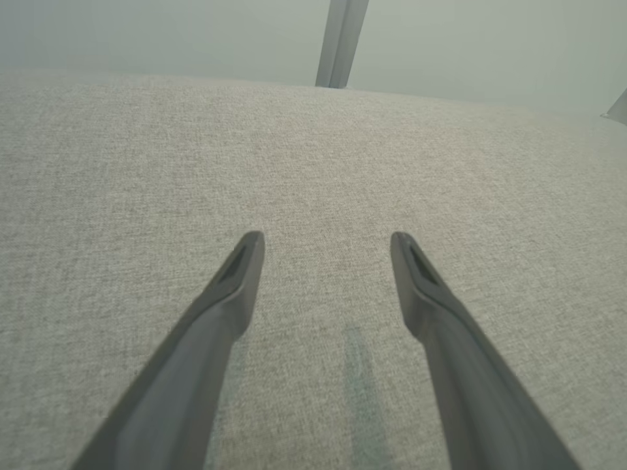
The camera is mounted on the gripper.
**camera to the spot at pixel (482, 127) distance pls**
304 mm

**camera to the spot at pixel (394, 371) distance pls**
125 mm

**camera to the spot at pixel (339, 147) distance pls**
223 mm

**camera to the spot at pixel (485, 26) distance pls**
614 mm

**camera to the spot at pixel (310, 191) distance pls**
185 mm

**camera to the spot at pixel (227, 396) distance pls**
109 mm

